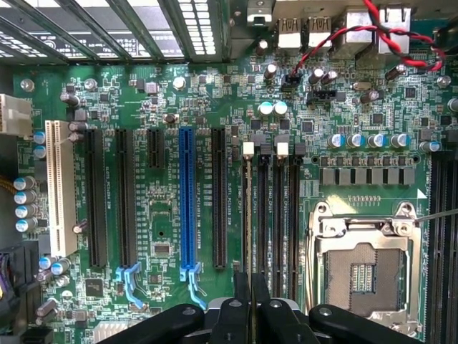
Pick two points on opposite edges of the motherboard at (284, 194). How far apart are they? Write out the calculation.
Actual size ≈ 27.2 cm
Opposite edges: (18, 198), (429, 193)
Size in pixels = √((429 − 18)² + (198 − 193)²) = 411 px
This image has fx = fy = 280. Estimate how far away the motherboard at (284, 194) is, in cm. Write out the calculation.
Depth = focal length × actual size ÷ size in pixels = 280 × 27.2 ÷ 411 = 18.5 cm
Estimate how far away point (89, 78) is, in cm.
18.4
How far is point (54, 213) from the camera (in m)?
0.18
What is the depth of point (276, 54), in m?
0.18
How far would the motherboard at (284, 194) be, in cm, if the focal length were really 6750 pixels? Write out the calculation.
Depth = focal length × actual size ÷ size in pixels = 6750 × 27.2 ÷ 411 = 446.7 cm
